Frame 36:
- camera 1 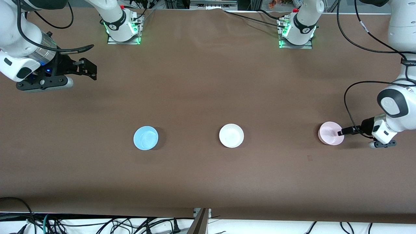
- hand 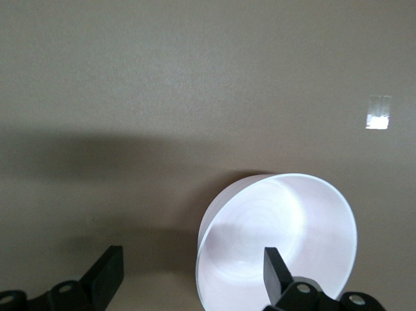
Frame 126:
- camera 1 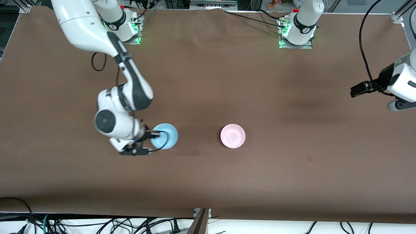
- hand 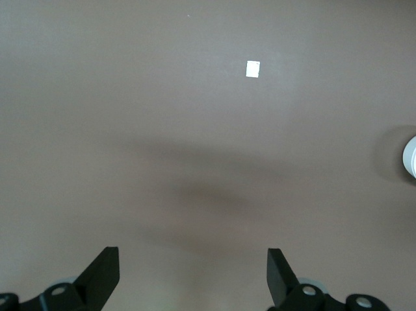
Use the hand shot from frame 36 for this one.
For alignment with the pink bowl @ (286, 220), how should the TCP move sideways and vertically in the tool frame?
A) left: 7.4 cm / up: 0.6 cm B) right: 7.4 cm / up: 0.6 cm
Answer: B
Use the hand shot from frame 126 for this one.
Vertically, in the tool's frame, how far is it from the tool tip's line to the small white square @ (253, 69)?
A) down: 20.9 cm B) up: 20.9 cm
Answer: B
